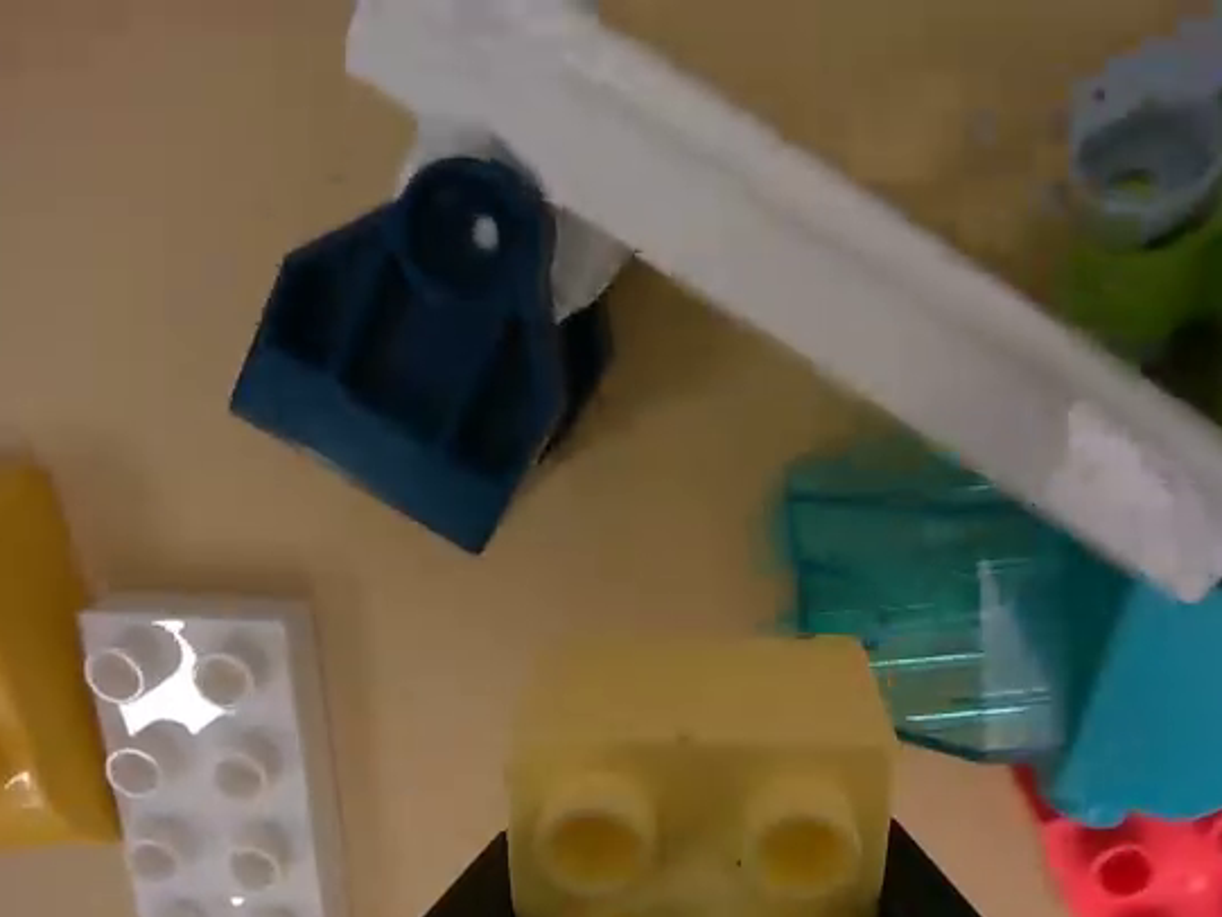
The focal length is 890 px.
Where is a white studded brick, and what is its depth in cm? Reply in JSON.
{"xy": [220, 825], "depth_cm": 13.8}
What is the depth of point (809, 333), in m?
0.083
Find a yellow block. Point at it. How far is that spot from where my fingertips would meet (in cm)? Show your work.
Where the fingertips would meet: pixel (694, 870), depth ~ 9.5 cm
Yellow block: pixel (699, 782), depth ~ 7.5 cm
Forward = object depth - fingertip depth = 7.5 - 9.5 = -2.0 cm
Right of the fingertips ~ 0.0 cm
Down from the fingertips ~ -1.5 cm
Distance = sqrt(forward**2 + right**2 + down**2) = sqrt((-2.0)**2 + 0.0**2 + (-1.5)**2) = 2.5 cm
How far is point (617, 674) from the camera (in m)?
0.085
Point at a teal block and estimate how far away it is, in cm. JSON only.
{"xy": [922, 597], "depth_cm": 10.7}
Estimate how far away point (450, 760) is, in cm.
14.6
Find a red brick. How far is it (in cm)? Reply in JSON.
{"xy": [1177, 893], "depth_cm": 12.1}
